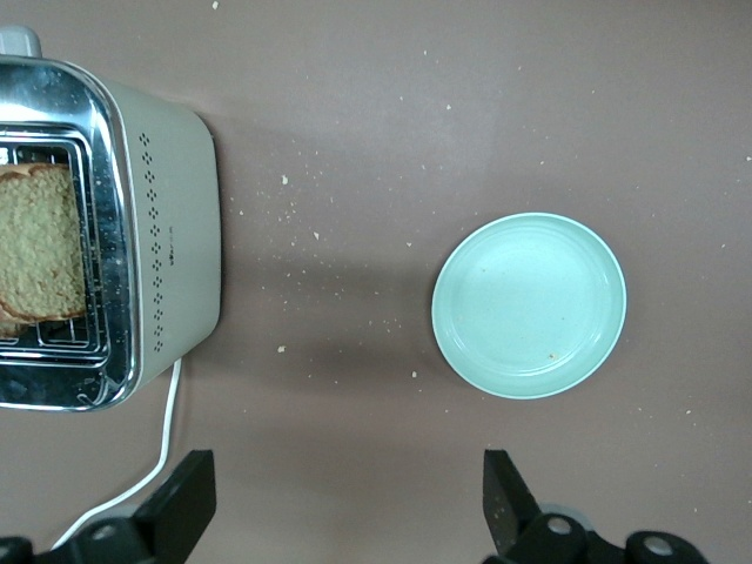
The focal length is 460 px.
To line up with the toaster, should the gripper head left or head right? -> left
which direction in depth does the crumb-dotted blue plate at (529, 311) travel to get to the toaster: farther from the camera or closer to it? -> closer
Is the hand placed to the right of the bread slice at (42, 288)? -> yes
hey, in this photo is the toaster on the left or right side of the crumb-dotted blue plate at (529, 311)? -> left
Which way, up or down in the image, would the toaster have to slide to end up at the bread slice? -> down
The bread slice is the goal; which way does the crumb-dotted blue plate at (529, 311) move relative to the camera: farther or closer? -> closer
